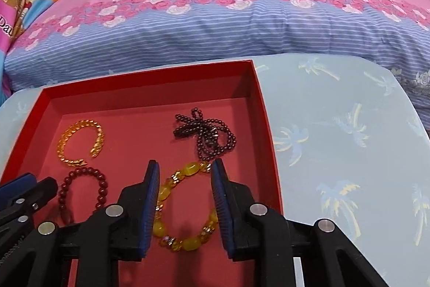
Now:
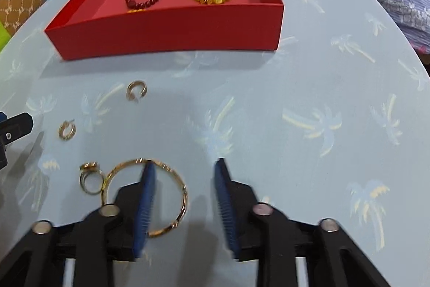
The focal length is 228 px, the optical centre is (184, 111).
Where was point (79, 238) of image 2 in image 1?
on the gripper
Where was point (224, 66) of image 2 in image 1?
out of view
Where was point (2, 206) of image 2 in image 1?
out of view
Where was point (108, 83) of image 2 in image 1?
out of view
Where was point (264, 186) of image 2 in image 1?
out of view
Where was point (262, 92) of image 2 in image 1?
out of view
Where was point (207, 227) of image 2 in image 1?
out of view
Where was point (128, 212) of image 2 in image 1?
on the gripper
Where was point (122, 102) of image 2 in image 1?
out of view
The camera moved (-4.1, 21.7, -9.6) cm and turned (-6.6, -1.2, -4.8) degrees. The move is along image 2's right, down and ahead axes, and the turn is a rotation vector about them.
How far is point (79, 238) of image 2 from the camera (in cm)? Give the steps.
Same point in image 1: it moves with the camera, so can't triangulate
Depth by eye ≈ 6.0 cm
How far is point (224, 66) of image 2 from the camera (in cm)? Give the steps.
Same point in image 1: out of view, so can't triangulate
Depth by eye ≈ 19.8 cm
